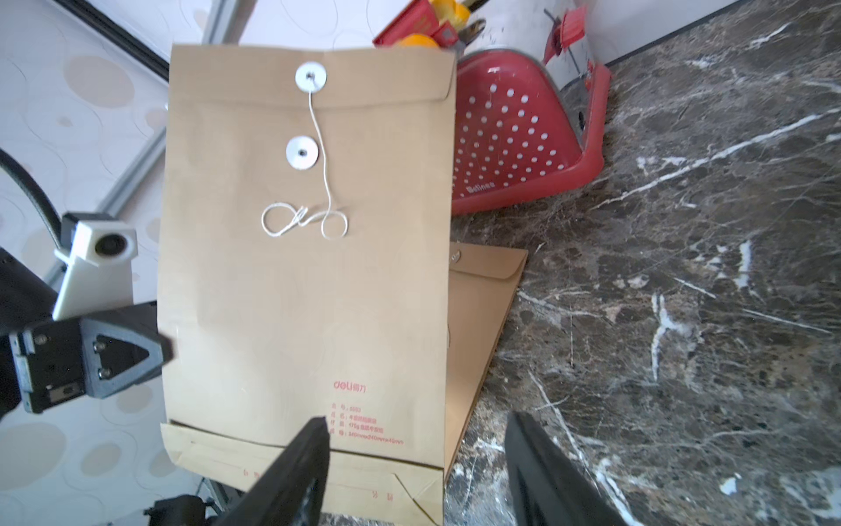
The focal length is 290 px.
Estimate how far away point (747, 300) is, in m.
0.226
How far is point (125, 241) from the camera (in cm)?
26.0
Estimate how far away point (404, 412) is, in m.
0.176
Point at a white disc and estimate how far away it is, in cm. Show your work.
Position in the image: (302, 148)
Opposite edges: (302, 136), (302, 169)
Apparent size = 169 − 136 = 33 px
True size ≈ 2.2 cm
Depth = focal length × true size / apparent size = 290 × 2.2 / 33 = 19.3 cm
